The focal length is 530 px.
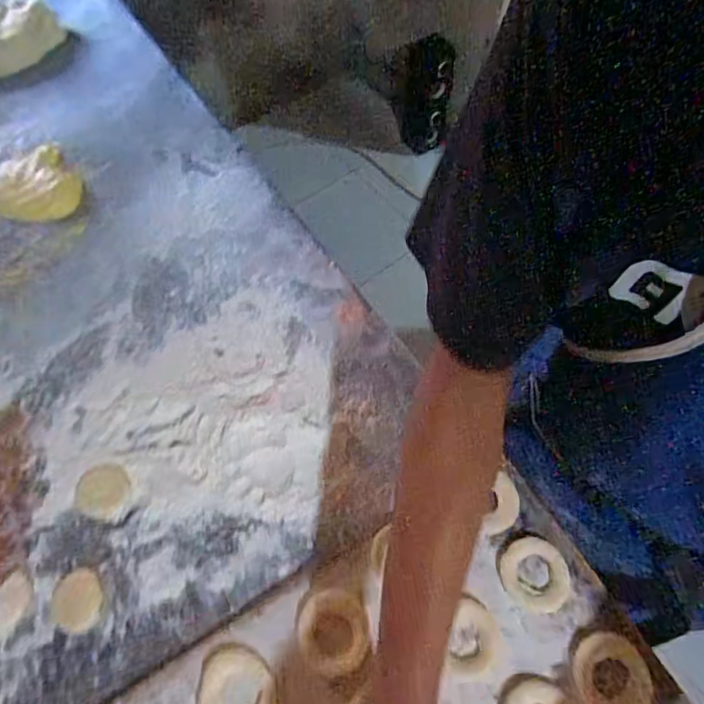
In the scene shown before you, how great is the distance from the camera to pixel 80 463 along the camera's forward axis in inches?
21.38

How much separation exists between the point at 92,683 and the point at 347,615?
0.704ft

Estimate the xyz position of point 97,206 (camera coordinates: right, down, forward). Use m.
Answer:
(-0.322, -0.186, 0.689)

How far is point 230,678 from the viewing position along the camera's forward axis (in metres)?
0.45

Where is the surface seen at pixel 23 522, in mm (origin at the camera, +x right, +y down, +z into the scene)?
(-307, 159, 520)

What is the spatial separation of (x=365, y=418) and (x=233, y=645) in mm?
230

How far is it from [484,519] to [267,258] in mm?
380

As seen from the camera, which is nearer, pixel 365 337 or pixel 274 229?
pixel 365 337

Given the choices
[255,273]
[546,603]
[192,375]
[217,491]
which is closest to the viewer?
[546,603]

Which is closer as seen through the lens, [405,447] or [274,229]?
[405,447]

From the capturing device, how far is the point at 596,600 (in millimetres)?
470

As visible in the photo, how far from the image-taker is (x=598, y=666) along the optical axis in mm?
449

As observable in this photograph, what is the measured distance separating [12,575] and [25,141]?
560mm

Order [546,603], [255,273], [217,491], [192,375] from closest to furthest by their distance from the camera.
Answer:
[546,603] → [217,491] → [192,375] → [255,273]

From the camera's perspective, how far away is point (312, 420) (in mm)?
545

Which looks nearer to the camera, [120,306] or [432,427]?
[432,427]

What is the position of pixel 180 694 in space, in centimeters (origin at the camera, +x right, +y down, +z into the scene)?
(-13.9, 27.9, 45.1)

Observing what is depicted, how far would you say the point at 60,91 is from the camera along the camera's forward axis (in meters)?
0.81

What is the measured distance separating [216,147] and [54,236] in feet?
0.76

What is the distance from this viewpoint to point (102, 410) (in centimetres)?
56.8

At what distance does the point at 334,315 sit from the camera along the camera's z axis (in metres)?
0.61

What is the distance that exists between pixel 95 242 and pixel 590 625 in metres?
0.67

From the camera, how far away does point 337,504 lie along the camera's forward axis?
517mm
